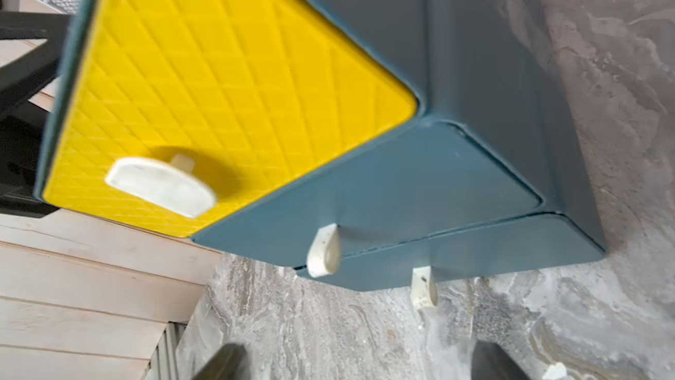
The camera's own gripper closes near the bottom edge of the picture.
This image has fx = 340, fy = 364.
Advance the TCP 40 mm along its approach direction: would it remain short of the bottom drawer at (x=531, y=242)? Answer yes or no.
yes
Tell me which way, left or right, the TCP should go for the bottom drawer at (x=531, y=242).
right
